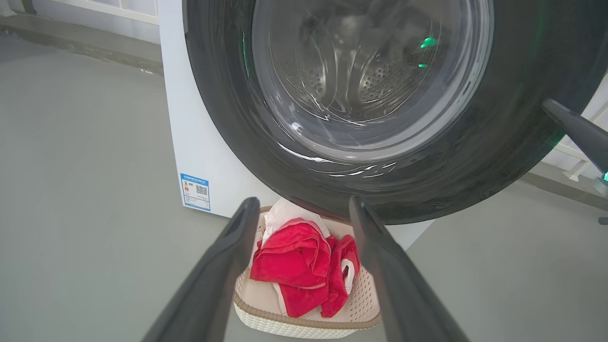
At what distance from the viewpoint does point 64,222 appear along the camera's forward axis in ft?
1.540

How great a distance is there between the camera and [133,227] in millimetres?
507

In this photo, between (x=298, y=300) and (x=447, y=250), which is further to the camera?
(x=447, y=250)

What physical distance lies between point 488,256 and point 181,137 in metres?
1.009

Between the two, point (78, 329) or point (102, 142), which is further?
point (102, 142)

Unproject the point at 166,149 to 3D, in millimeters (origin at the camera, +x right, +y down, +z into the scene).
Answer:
(-426, -101, 697)

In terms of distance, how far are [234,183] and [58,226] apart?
1.241 feet

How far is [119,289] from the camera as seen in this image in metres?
0.421

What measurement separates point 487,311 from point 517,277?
25.3 centimetres

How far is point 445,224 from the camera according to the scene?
2.734ft

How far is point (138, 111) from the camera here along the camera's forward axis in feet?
2.565

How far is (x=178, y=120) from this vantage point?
1.490 feet

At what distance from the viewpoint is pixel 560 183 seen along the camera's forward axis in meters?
1.268

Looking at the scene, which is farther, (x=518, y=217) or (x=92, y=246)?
(x=518, y=217)

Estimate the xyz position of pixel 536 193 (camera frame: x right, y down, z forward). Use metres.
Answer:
(1.257, 0.060, 1.198)

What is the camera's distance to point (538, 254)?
0.874 metres

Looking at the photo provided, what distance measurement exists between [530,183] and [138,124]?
1.868 metres
